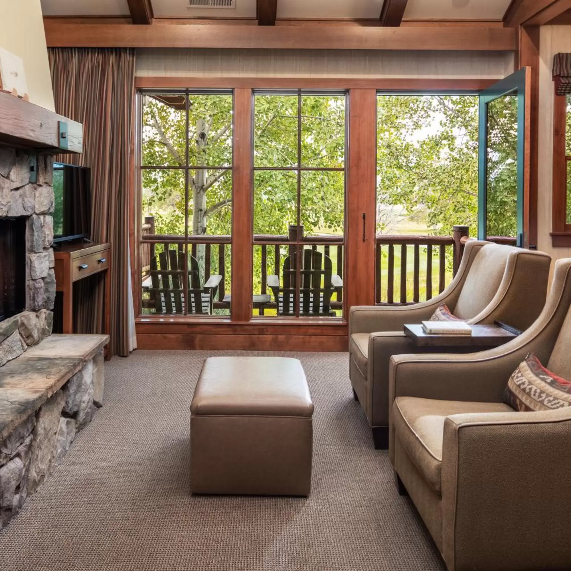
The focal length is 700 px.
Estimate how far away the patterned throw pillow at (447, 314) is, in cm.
382.4
